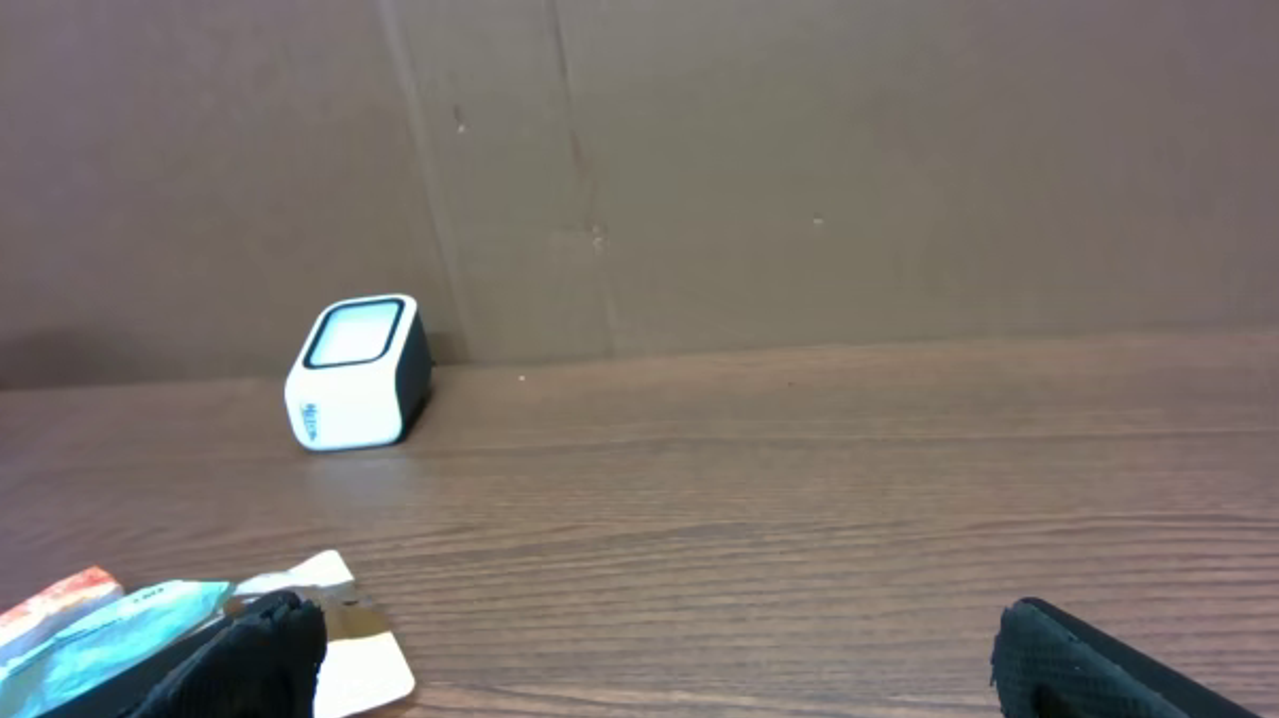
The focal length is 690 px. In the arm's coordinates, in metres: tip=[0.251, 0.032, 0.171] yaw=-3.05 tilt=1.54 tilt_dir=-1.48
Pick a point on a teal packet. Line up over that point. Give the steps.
Teal packet: pixel (117, 636)
Where the gripper would land: below the picture
Offset right in the picture ≈ -0.270 m
Offset up in the picture ≈ 0.155 m
Picture right, in the arm's axes = (cos(yaw), sin(yaw)) = (cos(-3.05), sin(-3.05)) = (-0.996, -0.091)
Picture up, in the arm's axes = (-sin(yaw), cos(yaw)) = (0.091, -0.996)
Move = offset right · picture right + offset up · picture up = -0.270 · (-0.996, -0.091) + 0.155 · (0.091, -0.996) = (0.283, -0.130) m
New position = tip + move = (0.251, 0.032) + (0.283, -0.130) = (0.534, -0.098) m
Length of the move = √(0.283² + (-0.130)²) = 0.311 m
Lined up before moving (within 0.02 m)? 0.311 ≥ 0.02, so no
